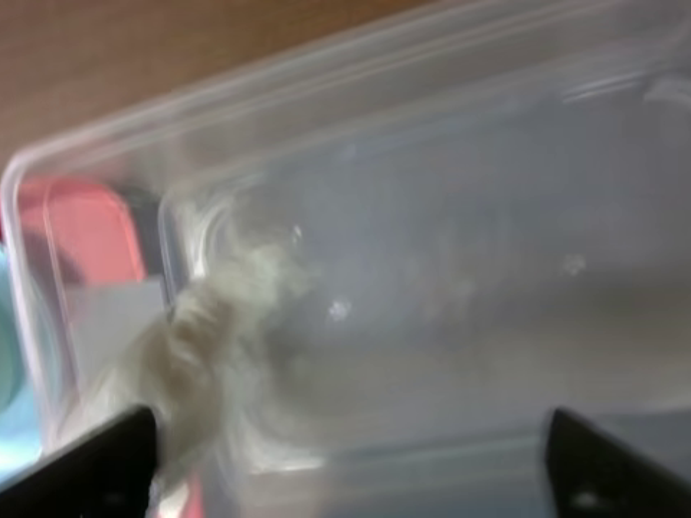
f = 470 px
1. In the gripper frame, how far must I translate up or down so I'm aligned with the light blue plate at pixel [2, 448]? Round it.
Down by 6 inches.
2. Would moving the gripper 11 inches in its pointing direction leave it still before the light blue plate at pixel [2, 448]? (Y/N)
N.
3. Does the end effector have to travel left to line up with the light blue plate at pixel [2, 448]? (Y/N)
Y.
